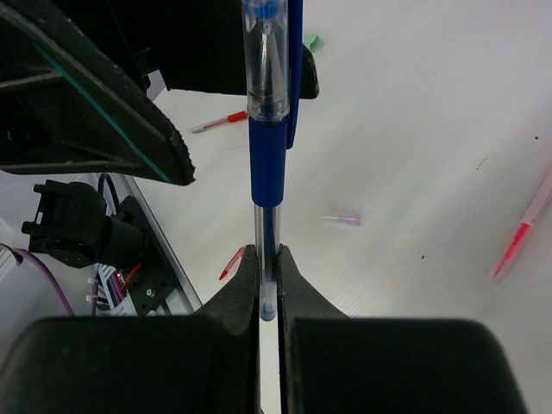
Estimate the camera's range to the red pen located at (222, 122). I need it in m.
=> Approximately 0.498 m
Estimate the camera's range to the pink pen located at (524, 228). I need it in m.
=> Approximately 0.258 m
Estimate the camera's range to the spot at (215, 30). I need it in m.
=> Approximately 0.108 m
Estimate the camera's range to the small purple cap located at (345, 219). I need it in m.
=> Approximately 0.343 m
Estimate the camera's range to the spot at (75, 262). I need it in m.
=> Approximately 0.399 m
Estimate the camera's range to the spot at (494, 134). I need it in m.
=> Approximately 0.298 m
